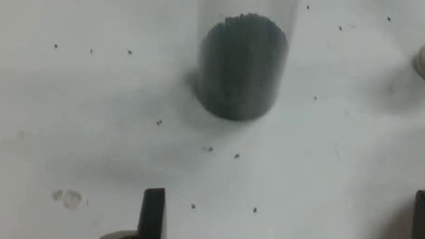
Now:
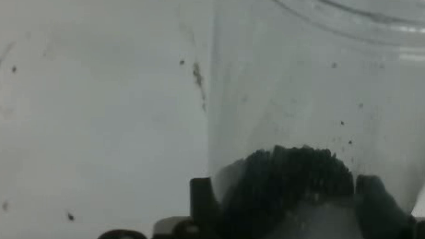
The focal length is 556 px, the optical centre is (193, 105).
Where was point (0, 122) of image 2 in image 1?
[76, 5]
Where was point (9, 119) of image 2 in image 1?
[81, 2]
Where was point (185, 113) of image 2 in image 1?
out of view
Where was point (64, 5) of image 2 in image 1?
out of view
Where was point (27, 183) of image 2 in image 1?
[101, 38]
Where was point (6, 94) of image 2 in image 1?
out of view
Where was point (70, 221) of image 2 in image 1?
[130, 55]
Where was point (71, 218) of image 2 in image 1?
[130, 53]
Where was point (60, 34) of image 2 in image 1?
out of view
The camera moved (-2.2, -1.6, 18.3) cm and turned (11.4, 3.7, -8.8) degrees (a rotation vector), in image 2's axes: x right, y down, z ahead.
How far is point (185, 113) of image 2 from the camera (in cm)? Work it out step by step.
Same point in image 1: out of view, so can't triangulate
Depth ≈ 32.6 cm
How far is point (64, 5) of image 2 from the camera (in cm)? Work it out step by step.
Same point in image 1: out of view, so can't triangulate
Depth ≈ 37.4 cm
